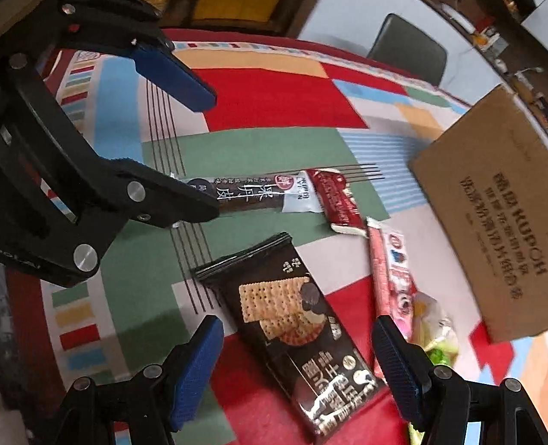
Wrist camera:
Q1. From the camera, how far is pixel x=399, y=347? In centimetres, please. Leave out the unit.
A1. 8.3

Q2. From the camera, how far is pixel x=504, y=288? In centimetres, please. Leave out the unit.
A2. 17.7

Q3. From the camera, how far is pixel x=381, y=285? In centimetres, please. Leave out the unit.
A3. 17.1

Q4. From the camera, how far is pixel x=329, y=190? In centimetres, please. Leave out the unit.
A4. 18.7

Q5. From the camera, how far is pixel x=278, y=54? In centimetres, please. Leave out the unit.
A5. 29.9

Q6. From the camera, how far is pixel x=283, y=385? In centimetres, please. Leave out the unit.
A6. 11.8

